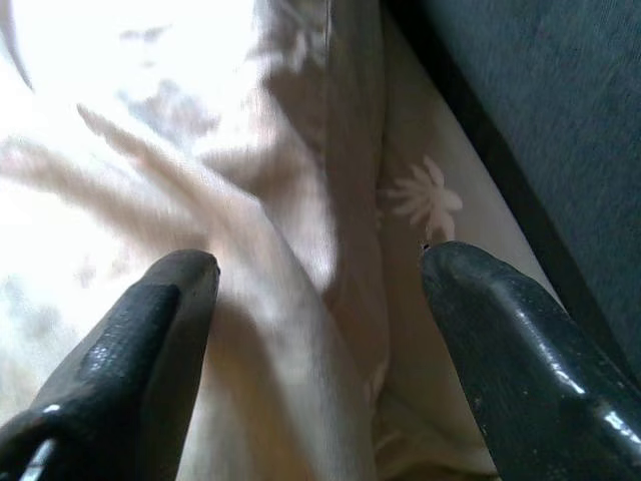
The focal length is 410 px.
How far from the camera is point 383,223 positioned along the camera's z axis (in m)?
0.274

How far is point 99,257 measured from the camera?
11.8 centimetres

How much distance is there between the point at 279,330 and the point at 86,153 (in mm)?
88

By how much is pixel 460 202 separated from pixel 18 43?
0.266m

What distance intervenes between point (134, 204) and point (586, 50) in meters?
0.205

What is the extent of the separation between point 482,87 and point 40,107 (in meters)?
0.268

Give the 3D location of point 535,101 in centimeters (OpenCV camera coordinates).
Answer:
(12.4, -7.8, 23.3)

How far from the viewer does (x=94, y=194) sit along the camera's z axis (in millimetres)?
124

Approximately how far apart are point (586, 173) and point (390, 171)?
12.2 cm

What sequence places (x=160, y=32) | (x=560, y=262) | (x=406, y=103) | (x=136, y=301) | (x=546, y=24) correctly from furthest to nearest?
1. (x=406, y=103)
2. (x=560, y=262)
3. (x=546, y=24)
4. (x=160, y=32)
5. (x=136, y=301)

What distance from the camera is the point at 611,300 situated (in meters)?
0.221

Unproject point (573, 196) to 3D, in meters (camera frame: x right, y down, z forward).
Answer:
(0.141, -0.022, 0.226)

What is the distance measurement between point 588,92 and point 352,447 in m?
0.192

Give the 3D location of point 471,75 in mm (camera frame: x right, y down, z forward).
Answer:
(111, -119, 299)

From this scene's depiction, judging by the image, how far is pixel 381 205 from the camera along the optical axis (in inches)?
11.01

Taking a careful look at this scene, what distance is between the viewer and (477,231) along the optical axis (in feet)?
0.914

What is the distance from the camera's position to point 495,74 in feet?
0.873

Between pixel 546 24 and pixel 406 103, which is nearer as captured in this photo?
pixel 546 24

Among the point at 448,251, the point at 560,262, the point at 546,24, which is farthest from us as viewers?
the point at 560,262

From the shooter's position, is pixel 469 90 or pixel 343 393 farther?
pixel 469 90

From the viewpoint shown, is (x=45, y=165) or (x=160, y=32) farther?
(x=160, y=32)

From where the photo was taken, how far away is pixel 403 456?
0.230 meters

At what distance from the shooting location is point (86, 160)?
13.0 cm
